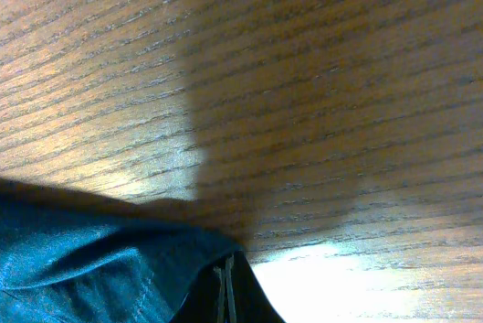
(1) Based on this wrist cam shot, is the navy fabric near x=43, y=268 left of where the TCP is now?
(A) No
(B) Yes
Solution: (B) Yes
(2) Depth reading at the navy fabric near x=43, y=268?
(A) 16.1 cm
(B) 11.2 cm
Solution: (B) 11.2 cm
